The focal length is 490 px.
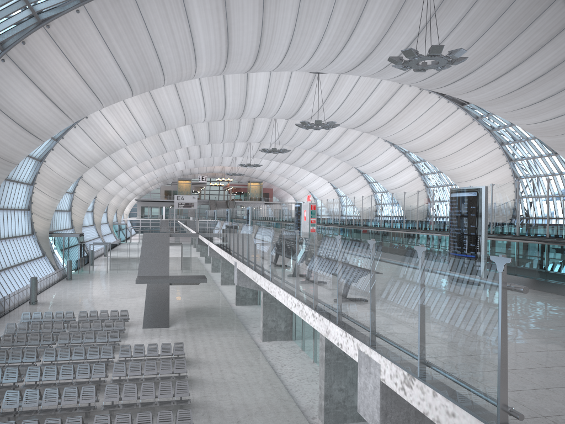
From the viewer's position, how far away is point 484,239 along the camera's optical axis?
8.84m

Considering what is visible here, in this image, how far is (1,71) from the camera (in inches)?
946

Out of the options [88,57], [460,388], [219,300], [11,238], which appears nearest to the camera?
[460,388]

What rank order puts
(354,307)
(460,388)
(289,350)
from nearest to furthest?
(460,388) → (354,307) → (289,350)

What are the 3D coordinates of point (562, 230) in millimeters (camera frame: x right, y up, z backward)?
(5980, -395, -10450)

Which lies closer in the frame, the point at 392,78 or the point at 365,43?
the point at 365,43

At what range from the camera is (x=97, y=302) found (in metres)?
34.3

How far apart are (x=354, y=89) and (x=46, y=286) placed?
107 feet

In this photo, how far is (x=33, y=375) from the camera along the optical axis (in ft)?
55.5

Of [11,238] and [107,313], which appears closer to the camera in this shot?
[107,313]

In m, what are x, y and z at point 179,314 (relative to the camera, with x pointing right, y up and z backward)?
(-6.44, -6.40, -30.62)

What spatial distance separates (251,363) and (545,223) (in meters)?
13.6

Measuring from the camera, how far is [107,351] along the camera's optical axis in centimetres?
1976

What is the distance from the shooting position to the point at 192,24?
2661cm

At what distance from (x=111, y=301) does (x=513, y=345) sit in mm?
33375

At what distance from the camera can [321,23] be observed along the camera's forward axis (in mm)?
28705

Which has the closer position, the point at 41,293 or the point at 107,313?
the point at 107,313

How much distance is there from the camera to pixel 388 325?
14.6 ft

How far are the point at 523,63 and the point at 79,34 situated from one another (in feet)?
89.6

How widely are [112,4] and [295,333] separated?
18.5m

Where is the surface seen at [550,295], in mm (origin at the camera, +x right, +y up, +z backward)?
(4563, -1424, -8335)

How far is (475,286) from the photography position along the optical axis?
3.20 meters

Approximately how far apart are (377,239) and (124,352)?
11340 millimetres
